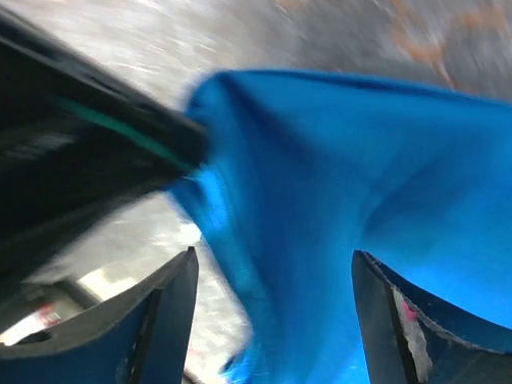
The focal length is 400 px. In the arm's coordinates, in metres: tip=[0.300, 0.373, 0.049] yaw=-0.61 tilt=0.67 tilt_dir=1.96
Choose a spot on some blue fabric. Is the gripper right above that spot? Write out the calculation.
Blue fabric: pixel (477, 197)
Where the gripper would land: (304, 232)
Offset right in the image ≈ 0.059 m
Offset up in the image ≈ 0.029 m
Image right, in the arm's axes = (cos(yaw), sin(yaw)) = (cos(-0.61), sin(-0.61)) = (0.820, -0.573)
Image up, in the arm's axes = (-sin(yaw), cos(yaw)) = (0.573, 0.820)
Move = offset right * image right + offset up * image up = 0.059 * (0.820, -0.573) + 0.029 * (0.573, 0.820) = (0.065, -0.010) m
Target = tip + move = (0.300, 0.373) + (0.065, -0.010) = (0.365, 0.363) m
Distance to move = sqrt(0.065^2 + (-0.010)^2) = 0.066 m
Lined up (within 0.02 m)? 0.066 >= 0.02, so no
